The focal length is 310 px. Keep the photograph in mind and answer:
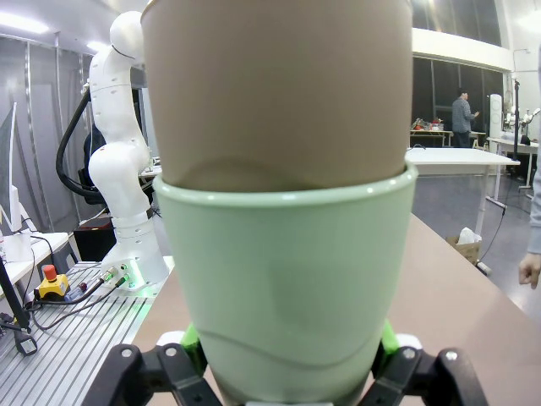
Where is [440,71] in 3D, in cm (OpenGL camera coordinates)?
(350.1, 292.3, -506.5)

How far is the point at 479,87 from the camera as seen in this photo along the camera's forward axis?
16.751 ft

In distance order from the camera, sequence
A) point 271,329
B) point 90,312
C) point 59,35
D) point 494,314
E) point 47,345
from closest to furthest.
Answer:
point 271,329 < point 494,314 < point 47,345 < point 90,312 < point 59,35

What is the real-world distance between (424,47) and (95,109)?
20.343ft

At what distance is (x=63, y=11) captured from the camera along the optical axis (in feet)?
7.743

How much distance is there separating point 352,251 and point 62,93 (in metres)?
4.799

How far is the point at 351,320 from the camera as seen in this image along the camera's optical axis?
0.242 ft

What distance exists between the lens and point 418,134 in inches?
199.32

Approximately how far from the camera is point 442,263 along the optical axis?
0.529 metres

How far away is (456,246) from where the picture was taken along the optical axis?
1.984 meters

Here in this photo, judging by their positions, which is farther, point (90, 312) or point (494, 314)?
point (90, 312)

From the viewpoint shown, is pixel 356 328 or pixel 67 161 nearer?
pixel 356 328

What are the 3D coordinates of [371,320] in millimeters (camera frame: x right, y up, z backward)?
(28, -30, -78)

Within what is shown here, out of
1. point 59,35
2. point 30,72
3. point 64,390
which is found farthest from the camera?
point 59,35

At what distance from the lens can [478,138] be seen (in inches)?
182.19

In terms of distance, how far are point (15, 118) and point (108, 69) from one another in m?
3.133

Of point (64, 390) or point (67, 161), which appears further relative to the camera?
point (67, 161)

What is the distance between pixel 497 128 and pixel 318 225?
625.9 centimetres

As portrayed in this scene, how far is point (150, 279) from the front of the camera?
0.782 meters

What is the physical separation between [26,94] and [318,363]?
4104 mm

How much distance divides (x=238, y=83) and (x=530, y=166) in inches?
227.92

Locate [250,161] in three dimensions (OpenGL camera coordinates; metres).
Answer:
(-0.004, 0.010, -0.060)

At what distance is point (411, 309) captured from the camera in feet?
1.363
